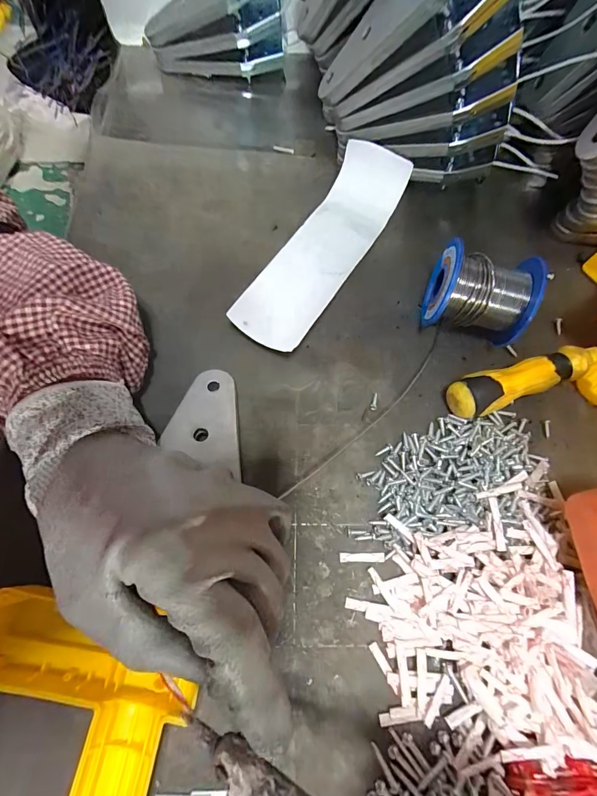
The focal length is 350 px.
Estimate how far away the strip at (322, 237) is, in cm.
29.3
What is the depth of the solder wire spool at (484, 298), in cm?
26.3
